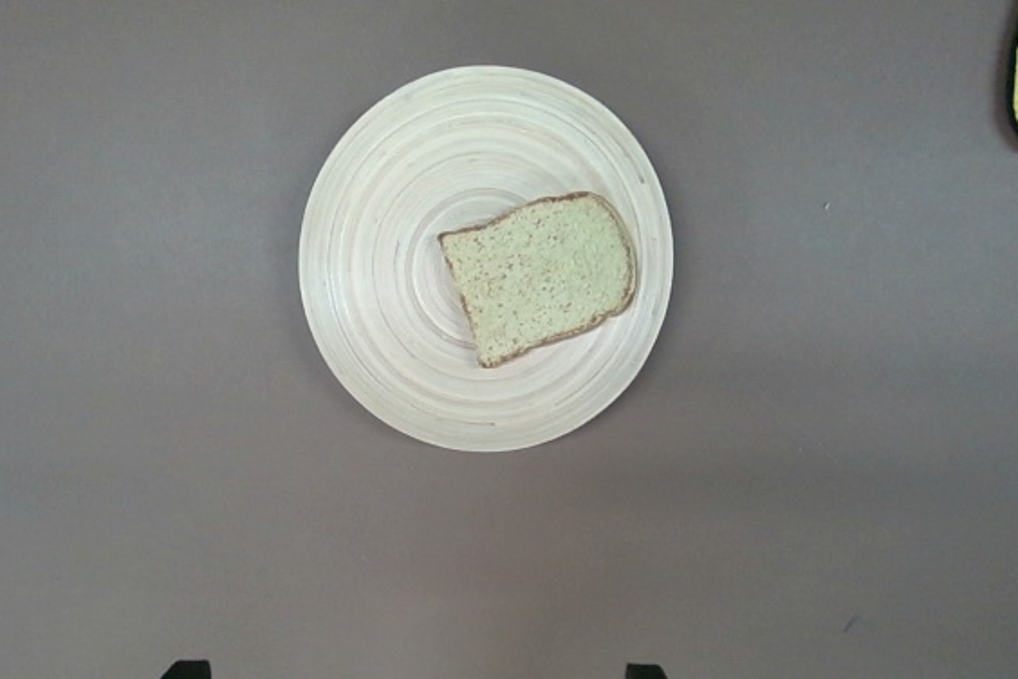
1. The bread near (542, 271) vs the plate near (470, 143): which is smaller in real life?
The bread.
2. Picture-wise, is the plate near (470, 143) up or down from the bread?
Up.
